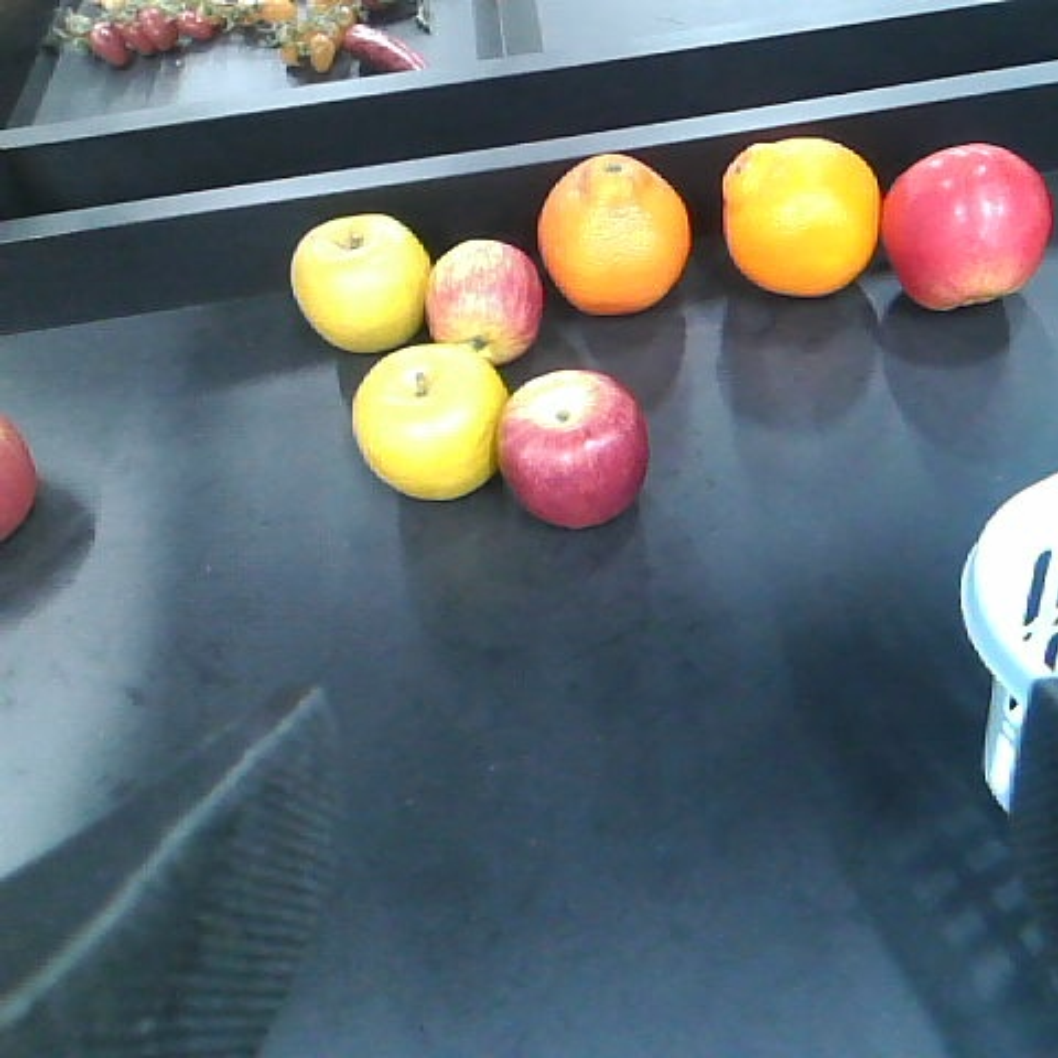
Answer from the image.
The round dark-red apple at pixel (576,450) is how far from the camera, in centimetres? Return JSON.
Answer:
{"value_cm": 52.9}
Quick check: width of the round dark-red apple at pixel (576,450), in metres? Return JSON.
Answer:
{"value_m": 0.074}
